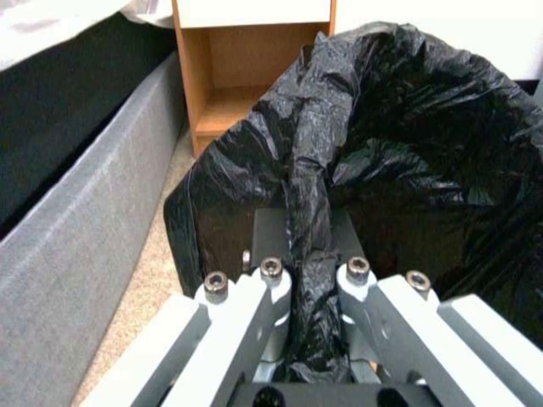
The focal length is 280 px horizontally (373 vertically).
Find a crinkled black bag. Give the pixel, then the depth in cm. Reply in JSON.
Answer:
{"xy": [396, 129], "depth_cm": 17.7}

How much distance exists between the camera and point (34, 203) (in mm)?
370

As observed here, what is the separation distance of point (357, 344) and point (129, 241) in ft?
1.715

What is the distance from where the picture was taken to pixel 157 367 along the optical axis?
67 millimetres

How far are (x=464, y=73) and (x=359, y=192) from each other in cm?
8.0

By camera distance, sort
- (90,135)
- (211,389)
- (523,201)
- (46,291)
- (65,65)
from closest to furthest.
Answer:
(211,389) → (523,201) → (46,291) → (65,65) → (90,135)

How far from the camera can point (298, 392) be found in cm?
6.1

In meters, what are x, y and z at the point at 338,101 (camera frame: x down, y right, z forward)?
(-0.035, 0.031, 0.129)

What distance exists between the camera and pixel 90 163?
0.448 metres

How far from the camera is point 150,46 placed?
737 millimetres

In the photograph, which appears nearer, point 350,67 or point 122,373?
point 122,373

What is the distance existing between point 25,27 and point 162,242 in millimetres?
359

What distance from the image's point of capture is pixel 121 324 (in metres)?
0.461

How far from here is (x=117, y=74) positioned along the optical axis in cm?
57.0

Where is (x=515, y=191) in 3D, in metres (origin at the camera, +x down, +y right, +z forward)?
(-0.005, 0.156, 0.177)

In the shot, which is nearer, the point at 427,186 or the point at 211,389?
the point at 211,389

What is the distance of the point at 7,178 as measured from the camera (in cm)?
33.2
